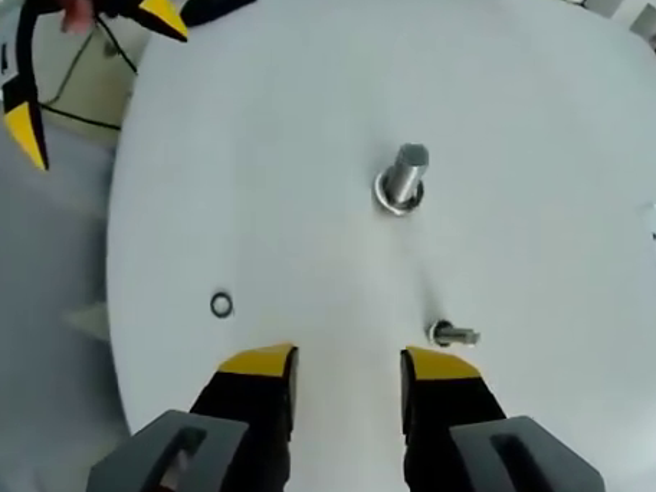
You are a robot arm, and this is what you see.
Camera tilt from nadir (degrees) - 14°
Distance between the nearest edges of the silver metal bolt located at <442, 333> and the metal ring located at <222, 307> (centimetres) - 13.5 cm
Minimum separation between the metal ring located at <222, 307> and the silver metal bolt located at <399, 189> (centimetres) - 12.5 cm
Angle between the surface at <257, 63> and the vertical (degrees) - 90°
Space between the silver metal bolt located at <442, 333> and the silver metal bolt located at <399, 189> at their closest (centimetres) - 7.7 cm
